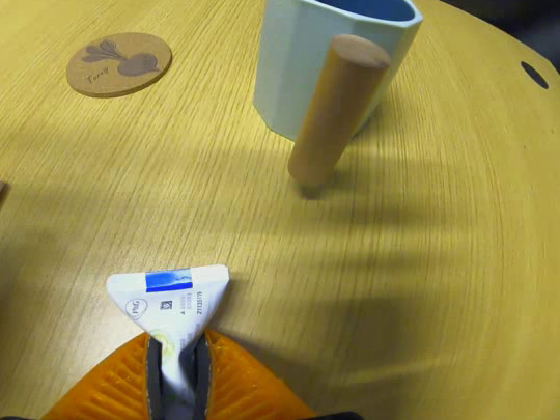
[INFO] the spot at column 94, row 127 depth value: 6.9 in
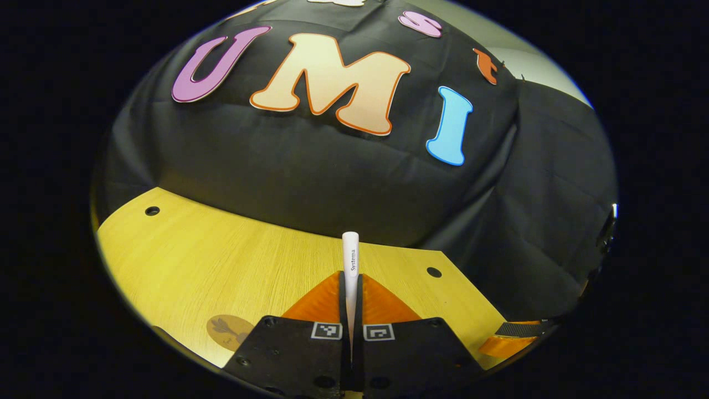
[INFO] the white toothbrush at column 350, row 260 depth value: 5.3 in
